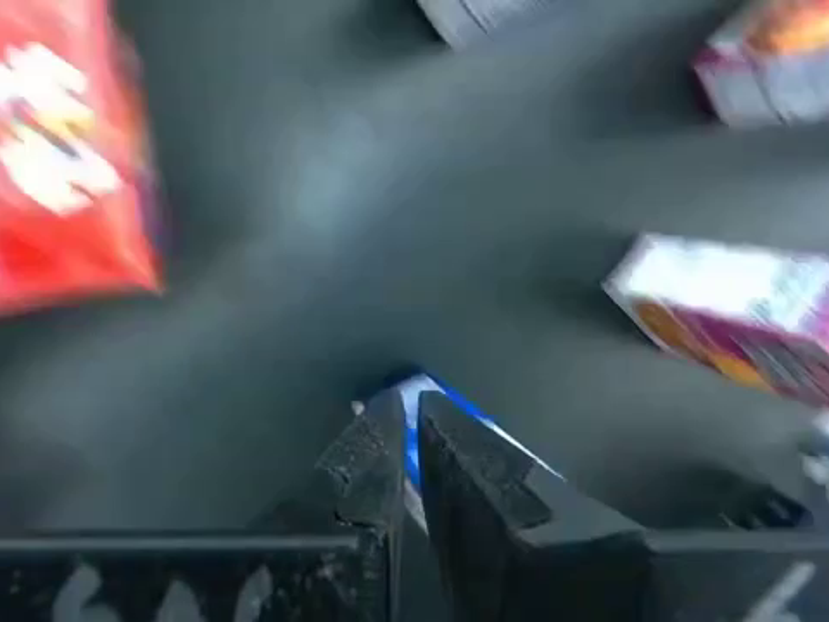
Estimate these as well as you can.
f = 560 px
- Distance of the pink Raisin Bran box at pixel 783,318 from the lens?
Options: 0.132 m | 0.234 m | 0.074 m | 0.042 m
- 0.234 m
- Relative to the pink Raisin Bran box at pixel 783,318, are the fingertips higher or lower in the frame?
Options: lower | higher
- lower
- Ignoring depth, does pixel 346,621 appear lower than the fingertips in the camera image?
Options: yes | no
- yes
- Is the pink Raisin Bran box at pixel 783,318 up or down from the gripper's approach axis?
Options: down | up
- down
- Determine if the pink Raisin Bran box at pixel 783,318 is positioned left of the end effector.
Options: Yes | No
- No
